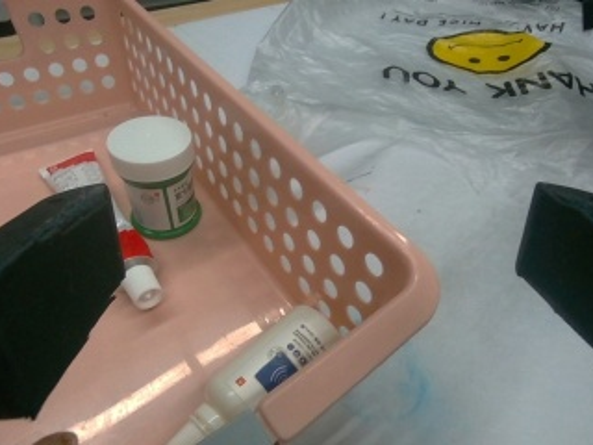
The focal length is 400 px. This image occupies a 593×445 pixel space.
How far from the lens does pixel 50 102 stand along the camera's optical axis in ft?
0.92

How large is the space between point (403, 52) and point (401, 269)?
34.4cm

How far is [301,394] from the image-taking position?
0.305 ft

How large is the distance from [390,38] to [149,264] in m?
0.36

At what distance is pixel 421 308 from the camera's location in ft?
0.36

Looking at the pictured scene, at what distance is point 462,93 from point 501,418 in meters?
0.28

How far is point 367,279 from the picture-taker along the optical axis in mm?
143

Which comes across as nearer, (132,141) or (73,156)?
(132,141)

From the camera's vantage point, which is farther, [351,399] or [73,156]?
[73,156]

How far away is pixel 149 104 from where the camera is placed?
0.28 metres

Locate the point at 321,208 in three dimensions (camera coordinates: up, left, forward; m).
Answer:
(0.005, -0.009, 0.151)

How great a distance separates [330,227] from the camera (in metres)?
0.15

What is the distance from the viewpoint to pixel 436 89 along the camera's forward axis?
0.36m

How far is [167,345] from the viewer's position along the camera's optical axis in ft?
0.60

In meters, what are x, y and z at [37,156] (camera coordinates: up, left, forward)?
(0.043, 0.171, 0.266)

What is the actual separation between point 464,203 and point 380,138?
8.1 cm

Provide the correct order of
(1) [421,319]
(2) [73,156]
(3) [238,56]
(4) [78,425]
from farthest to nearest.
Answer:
(3) [238,56]
(2) [73,156]
(4) [78,425]
(1) [421,319]

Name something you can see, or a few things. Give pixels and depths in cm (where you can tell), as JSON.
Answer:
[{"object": "white bottle", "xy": [273, 366], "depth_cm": 14.8}, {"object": "red-and-white tube", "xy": [126, 251]}, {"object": "white-lidded jar", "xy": [156, 173], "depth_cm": 19.0}, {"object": "pink basket", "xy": [353, 279], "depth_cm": 15.0}]
